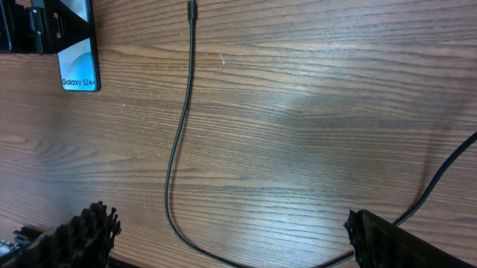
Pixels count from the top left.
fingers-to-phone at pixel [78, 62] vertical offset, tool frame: 18 millimeters up
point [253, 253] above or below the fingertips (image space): below
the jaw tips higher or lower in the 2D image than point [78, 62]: lower
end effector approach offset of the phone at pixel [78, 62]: 295 millimeters
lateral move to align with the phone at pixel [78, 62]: 237 millimeters to the left
